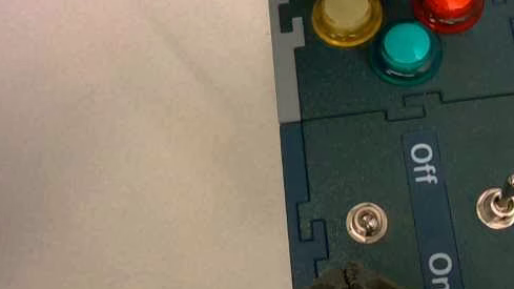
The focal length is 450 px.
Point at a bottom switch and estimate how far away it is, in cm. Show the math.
Location: (366, 224)
Opposite edges: (346, 222), (387, 222)
Size in pixels = 387 - 346 = 41 px
True size: about 1.7 cm
Distance = focal length * true size / size in pixels = 450 * 1.7 / 41 = 18.7 cm
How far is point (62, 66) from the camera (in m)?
0.325
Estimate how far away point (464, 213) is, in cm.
18.5
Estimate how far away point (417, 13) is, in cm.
20.9
